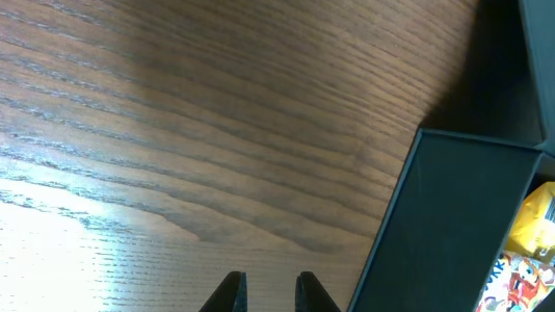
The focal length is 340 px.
depth order the box @ (444,231) vs the yellow packet @ (543,221) - farther = the yellow packet
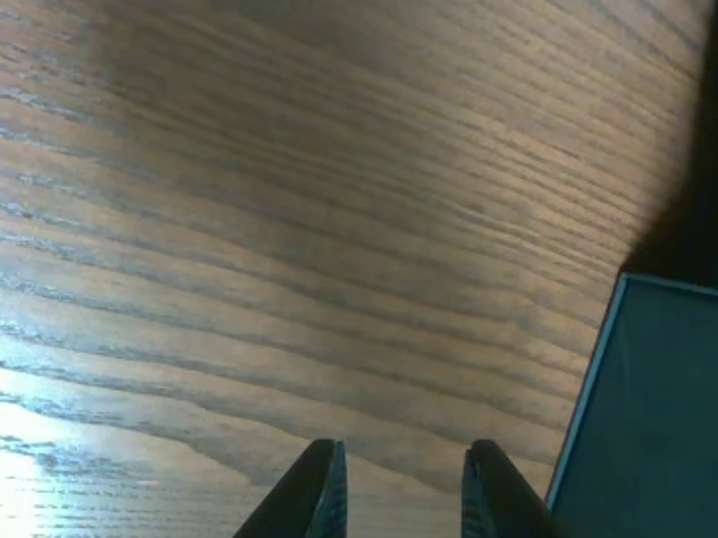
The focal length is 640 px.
depth order the surface at (64,288) vs the box @ (691,422) - farther = the box @ (691,422)
